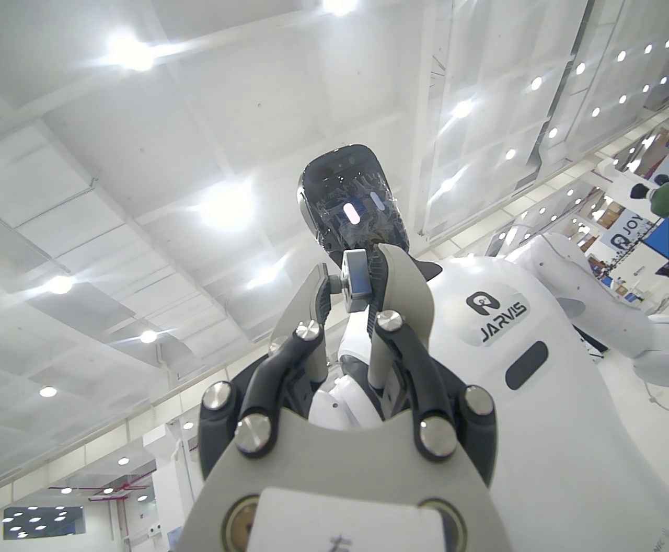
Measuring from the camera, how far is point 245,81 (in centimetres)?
210.0

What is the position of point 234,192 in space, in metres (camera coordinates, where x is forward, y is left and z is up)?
(2.697, 1.170, 0.791)

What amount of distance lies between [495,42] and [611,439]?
415.4 centimetres

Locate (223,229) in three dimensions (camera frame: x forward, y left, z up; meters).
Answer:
(2.929, 1.394, 0.417)

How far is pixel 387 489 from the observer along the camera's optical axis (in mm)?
50

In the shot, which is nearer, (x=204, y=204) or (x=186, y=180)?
(x=186, y=180)

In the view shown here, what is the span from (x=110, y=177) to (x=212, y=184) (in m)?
0.87

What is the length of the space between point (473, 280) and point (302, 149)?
277.5 cm

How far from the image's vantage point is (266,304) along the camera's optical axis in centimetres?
407.4

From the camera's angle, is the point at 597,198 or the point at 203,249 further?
the point at 597,198

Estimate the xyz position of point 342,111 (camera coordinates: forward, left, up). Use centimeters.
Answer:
(264.6, -1.1, 164.0)

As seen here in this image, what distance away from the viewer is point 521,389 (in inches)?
10.11

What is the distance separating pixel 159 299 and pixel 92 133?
1.85 metres

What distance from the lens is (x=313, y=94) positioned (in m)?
2.41

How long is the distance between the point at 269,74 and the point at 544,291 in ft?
8.75

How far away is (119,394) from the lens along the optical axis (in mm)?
3486

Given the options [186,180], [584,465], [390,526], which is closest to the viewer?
[390,526]

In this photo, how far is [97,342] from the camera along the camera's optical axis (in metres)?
2.80

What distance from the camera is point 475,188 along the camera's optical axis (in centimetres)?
452.3

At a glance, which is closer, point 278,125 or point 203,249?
point 278,125

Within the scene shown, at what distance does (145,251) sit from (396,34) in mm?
3344

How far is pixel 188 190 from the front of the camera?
2.46 m

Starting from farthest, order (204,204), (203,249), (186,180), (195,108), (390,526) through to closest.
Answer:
(203,249), (204,204), (186,180), (195,108), (390,526)
